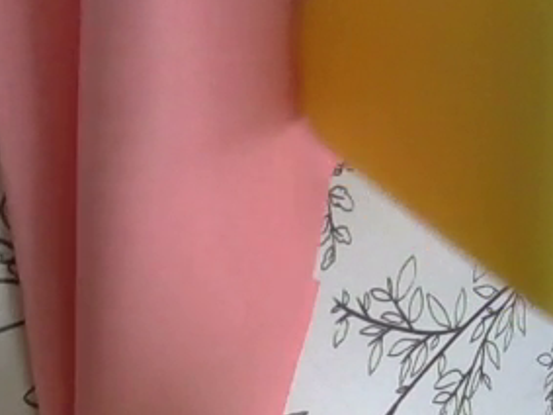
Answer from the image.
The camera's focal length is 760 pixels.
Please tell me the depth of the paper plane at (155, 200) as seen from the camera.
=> I'd say 3.1 inches.
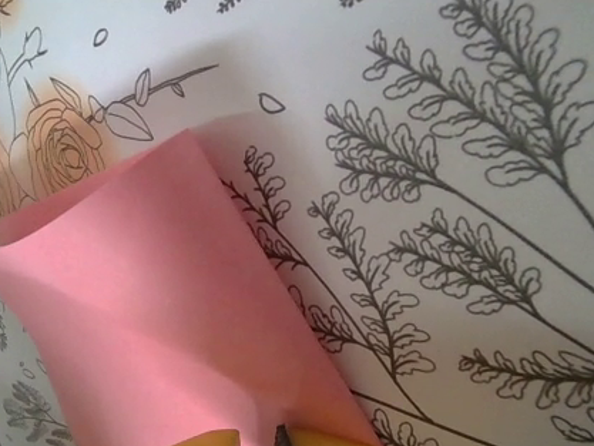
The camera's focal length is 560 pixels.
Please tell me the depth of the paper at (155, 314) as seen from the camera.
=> I'd say 3.6 inches.
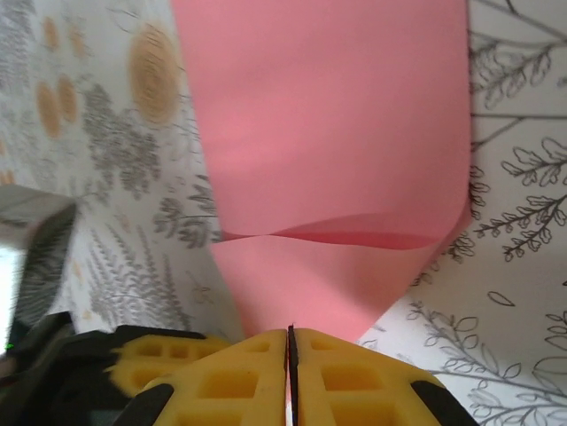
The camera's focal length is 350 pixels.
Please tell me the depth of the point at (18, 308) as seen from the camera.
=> I'd say 4.0 inches.
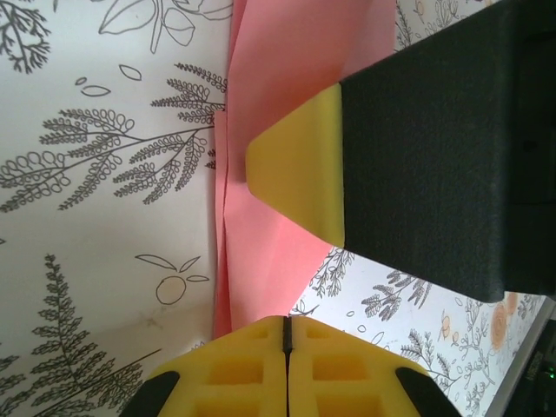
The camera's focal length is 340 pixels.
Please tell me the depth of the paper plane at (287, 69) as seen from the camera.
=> I'd say 4.7 inches.
